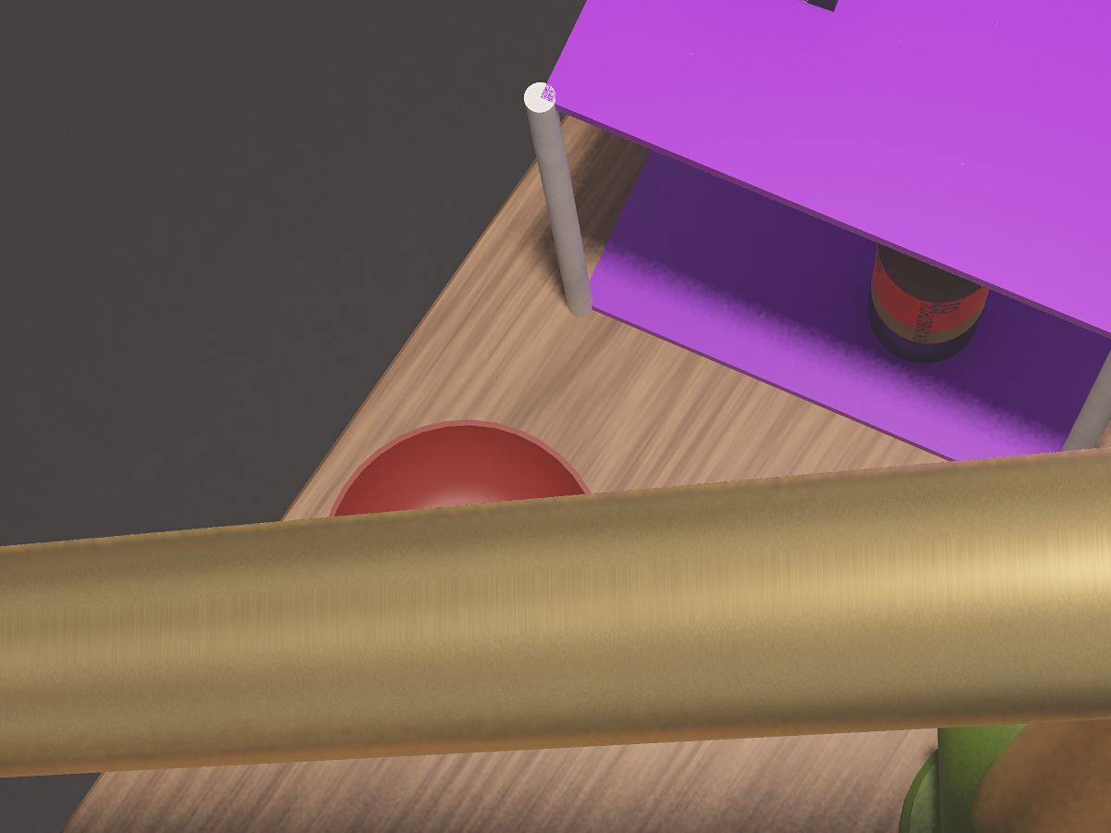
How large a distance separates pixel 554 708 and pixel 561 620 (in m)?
0.027

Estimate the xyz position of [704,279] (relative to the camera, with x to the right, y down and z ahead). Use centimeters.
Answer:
(8.0, -7.4, 149.7)

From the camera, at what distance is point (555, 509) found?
75.9 centimetres

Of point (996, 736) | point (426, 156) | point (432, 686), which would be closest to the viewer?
point (432, 686)

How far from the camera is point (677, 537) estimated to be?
73.3 centimetres

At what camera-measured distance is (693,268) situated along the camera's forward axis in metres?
1.498

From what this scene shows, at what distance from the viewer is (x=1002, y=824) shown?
3.933ft

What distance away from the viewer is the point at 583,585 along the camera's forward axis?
2.417 ft

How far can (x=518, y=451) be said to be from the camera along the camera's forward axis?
57.58 inches

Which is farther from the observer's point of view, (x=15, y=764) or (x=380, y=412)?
(x=380, y=412)

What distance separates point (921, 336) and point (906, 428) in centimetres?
6.4

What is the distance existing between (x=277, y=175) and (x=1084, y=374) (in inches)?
43.26

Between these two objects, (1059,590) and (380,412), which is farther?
(380,412)

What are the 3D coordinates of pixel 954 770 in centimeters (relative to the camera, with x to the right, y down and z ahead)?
(18.8, 16.6, 130.1)

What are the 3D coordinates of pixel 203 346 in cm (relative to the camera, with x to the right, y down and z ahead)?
(-30.3, -6.0, 238.4)

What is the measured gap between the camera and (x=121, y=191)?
2423 mm

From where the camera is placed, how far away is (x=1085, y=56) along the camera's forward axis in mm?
1185

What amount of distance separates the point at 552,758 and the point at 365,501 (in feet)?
0.550

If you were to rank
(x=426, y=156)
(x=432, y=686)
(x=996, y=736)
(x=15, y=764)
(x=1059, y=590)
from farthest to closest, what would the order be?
(x=426, y=156), (x=996, y=736), (x=15, y=764), (x=432, y=686), (x=1059, y=590)

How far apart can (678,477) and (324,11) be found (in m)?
1.083

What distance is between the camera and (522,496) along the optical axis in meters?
1.473

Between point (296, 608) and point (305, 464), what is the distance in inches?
62.62
